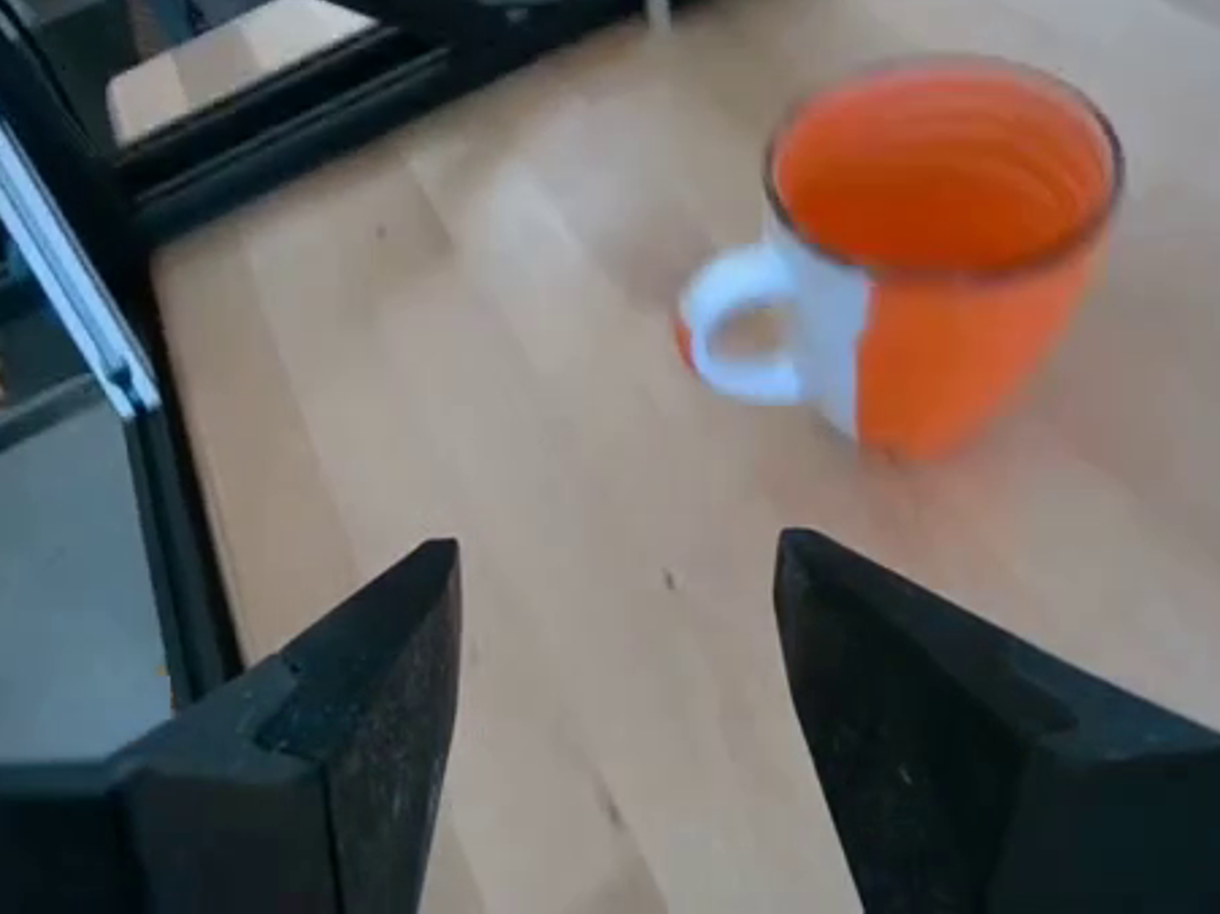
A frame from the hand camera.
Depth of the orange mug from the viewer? 0.265 metres from the camera.
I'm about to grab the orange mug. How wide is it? It's about 0.094 metres across.
